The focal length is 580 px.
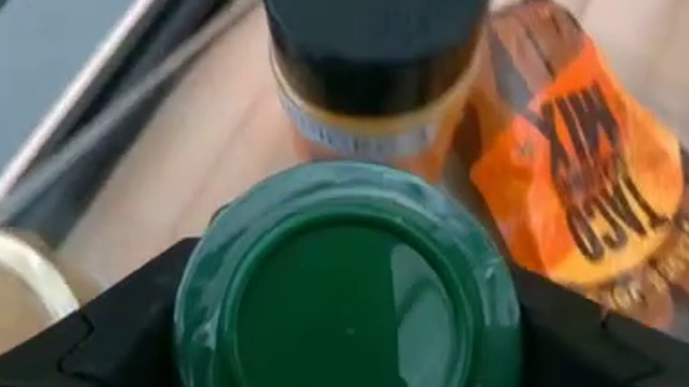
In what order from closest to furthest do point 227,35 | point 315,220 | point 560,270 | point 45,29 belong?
point 315,220
point 560,270
point 227,35
point 45,29

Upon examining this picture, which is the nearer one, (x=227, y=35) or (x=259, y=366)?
(x=259, y=366)

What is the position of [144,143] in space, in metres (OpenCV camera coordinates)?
(-0.076, -0.019, 0.213)

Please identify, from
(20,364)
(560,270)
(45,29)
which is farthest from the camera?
(45,29)

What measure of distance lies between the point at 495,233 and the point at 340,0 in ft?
0.377

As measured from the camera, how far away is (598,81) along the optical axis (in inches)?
7.64

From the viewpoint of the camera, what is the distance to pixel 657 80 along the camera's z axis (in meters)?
0.215

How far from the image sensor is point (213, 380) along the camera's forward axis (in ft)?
0.252

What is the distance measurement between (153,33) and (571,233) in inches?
6.32

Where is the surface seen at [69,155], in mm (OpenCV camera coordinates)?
(-101, -14, 202)

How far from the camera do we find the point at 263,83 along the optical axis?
0.720 feet

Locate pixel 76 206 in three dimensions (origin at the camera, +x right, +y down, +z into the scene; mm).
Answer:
(-98, 5, 203)

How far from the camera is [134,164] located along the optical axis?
21.1cm

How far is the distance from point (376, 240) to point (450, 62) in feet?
0.131

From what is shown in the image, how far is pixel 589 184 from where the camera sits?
18.8cm

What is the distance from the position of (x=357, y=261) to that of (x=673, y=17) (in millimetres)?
199

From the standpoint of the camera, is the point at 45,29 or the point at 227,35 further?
the point at 45,29

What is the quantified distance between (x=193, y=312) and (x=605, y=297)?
141 mm

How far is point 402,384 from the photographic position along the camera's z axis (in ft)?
0.258

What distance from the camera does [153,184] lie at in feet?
0.682

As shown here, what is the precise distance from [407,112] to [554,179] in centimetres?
8.7

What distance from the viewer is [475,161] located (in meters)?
0.190

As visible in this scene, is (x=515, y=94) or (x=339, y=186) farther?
(x=515, y=94)
